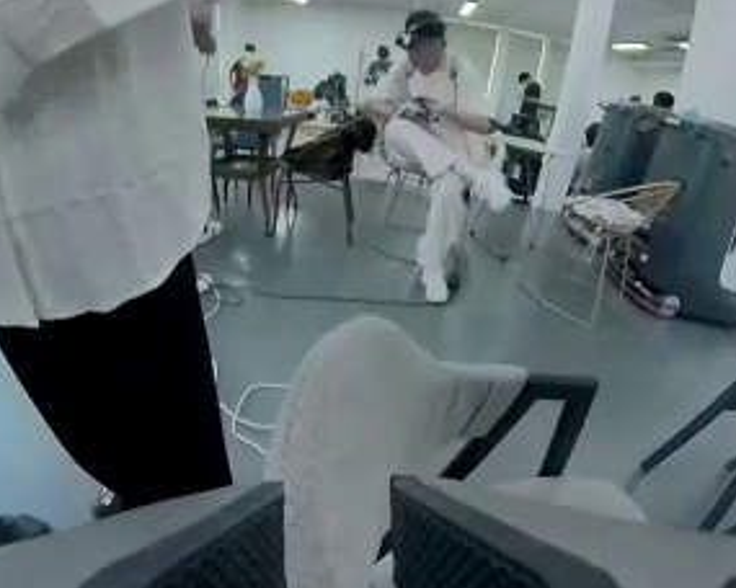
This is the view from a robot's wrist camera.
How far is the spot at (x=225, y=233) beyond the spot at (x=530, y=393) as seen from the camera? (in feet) approx. 6 feet
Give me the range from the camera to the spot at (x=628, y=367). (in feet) approx. 5 feet
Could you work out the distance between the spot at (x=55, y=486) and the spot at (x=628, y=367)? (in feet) approx. 7 feet
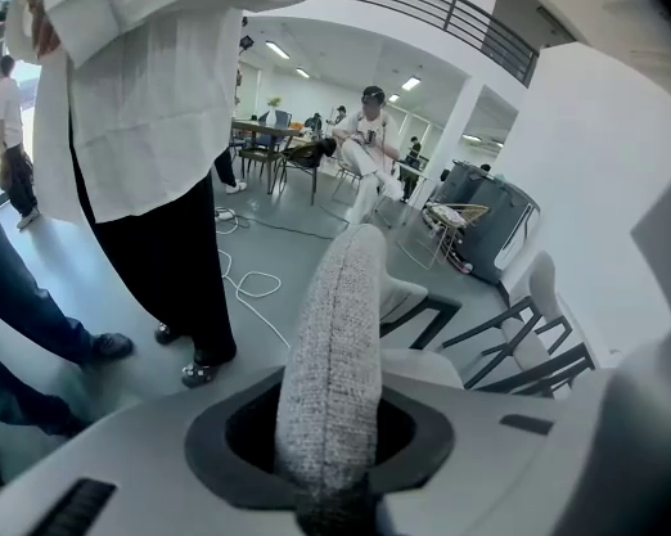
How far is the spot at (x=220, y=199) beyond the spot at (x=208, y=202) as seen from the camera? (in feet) approx. 4 feet
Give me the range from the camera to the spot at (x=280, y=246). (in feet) approx. 4 feet
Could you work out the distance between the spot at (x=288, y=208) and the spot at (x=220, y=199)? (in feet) approx. 2 feet
